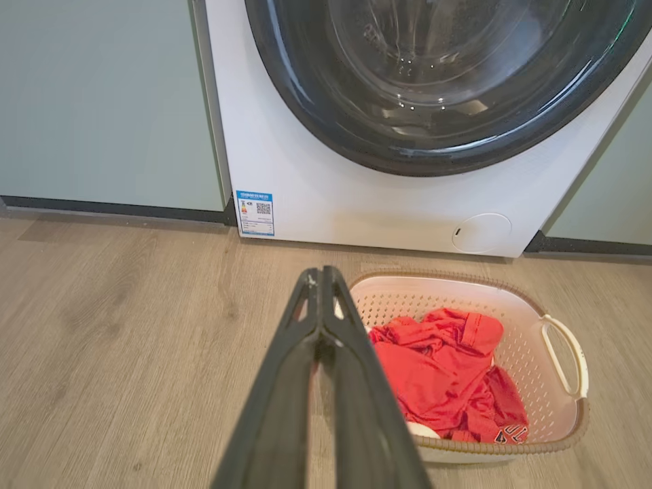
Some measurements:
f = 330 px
Seen from the camera, the surface at <111, 413> lies at a depth of 48.1cm.
Straight-line distance, the surface at <247, 197> to the surface at <322, 127>: 21.9cm.
When the surface at <247, 197> and the surface at <233, 39> are compared by distance to the camera, the closer is the surface at <233, 39>.
